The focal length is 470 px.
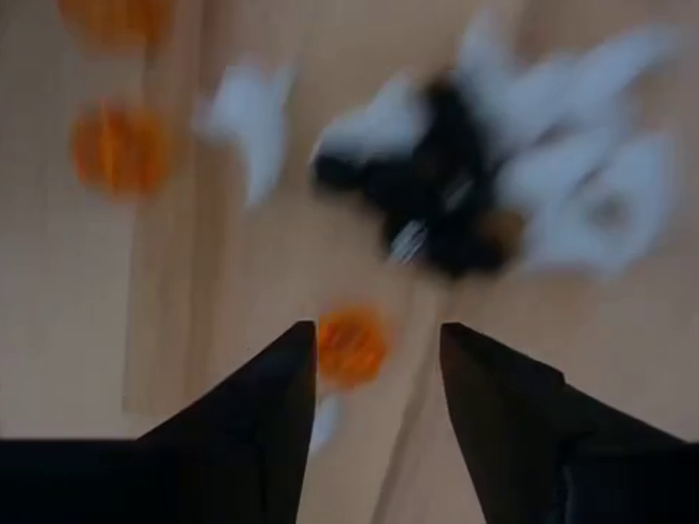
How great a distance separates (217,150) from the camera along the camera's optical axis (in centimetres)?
12.8

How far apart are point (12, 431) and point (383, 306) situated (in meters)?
0.133

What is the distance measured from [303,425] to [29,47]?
119 mm

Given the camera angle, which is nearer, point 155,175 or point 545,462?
point 545,462

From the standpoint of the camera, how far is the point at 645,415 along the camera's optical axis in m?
0.149

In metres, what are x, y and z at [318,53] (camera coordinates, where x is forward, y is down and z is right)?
(0.121, -0.053, -0.008)

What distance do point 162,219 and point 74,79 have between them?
0.138 ft

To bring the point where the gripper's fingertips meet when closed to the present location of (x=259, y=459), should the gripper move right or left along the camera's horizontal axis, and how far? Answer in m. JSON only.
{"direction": "left", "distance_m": 0.020}

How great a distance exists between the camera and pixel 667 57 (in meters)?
0.119

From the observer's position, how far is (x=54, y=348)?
0.480ft

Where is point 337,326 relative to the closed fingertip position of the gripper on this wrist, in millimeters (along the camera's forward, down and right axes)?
(30, -1, -13)

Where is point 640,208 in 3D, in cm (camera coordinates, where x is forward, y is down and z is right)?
(12.6, -1.4, 7.8)

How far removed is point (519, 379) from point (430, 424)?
8.2cm

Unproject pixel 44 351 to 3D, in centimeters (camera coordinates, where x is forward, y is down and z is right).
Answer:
(14.7, 2.8, -9.7)

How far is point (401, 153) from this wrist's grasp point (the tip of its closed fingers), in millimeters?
48

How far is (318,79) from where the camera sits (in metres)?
0.122

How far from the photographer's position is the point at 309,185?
0.427ft

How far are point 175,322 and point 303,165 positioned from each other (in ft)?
0.204

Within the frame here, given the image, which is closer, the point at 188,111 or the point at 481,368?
the point at 481,368

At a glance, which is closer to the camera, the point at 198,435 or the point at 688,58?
the point at 198,435

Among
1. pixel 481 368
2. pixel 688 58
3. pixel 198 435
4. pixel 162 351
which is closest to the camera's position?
pixel 198 435

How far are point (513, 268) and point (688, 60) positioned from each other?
0.067 metres

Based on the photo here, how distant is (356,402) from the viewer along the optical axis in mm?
150

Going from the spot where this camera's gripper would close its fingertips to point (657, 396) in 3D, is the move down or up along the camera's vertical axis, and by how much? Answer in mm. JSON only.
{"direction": "down", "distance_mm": 22}

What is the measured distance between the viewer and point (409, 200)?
0.119 m

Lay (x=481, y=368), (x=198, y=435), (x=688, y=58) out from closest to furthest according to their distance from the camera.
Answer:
(x=198, y=435)
(x=481, y=368)
(x=688, y=58)

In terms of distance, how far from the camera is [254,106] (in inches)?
4.65
